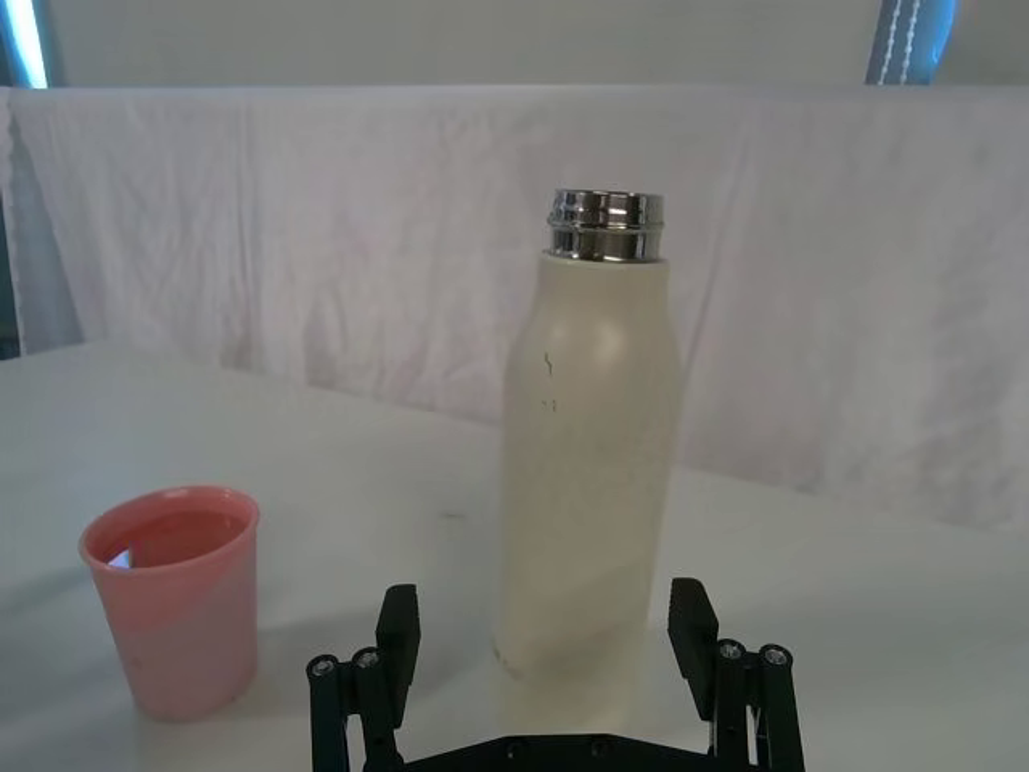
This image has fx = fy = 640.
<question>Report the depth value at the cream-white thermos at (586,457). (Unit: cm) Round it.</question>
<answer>22 cm.</answer>
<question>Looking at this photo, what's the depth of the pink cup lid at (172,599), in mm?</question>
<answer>Roughly 244 mm.</answer>
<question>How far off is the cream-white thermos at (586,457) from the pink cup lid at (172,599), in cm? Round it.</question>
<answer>About 17 cm.</answer>
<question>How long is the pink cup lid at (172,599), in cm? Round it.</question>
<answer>Looks like 10 cm.</answer>
